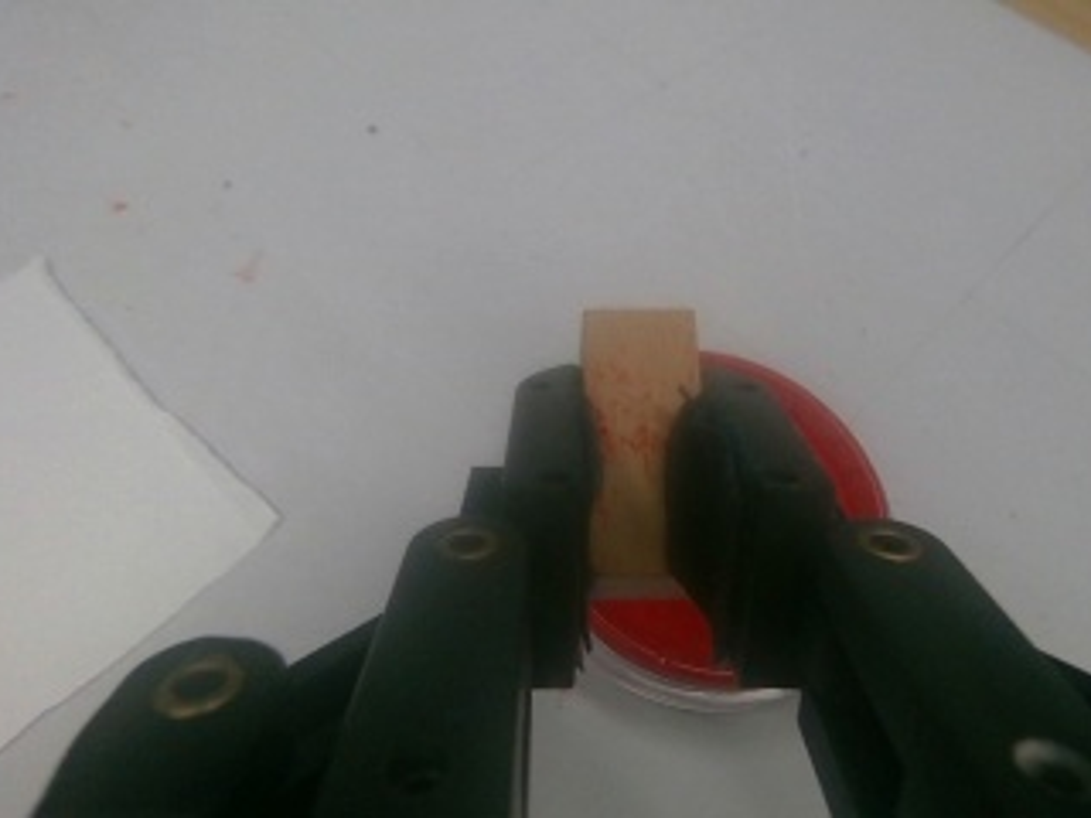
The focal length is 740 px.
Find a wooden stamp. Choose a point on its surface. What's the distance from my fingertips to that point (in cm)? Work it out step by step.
Where the fingertips would meet: pixel (633, 451), depth: about 11.2 cm
Wooden stamp: pixel (639, 448), depth: about 9.5 cm
Forward = object depth - fingertip depth = 9.5 - 11.2 = -1.7 cm
Right of the fingertips: about -0.1 cm
Down from the fingertips: about -0.1 cm
Distance = sqrt(forward^2 + right^2 + down^2) = sqrt((-1.7)^2 + (-0.1)^2 + (-0.1)^2) = 1.7 cm
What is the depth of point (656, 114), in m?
0.242
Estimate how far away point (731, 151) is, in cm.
23.6
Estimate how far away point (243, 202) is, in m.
0.205
